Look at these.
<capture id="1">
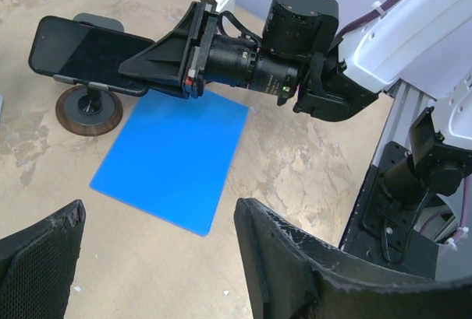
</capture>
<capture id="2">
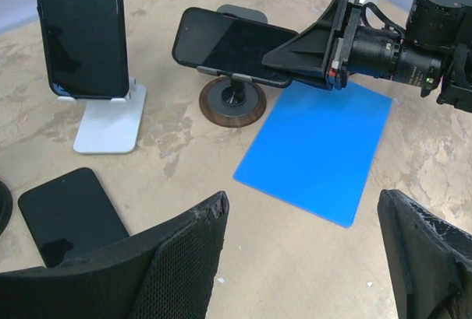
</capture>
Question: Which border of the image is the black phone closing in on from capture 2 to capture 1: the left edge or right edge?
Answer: Left edge.

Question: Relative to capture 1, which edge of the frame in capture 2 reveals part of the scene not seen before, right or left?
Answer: Left.

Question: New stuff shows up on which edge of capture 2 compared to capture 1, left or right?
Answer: Left.

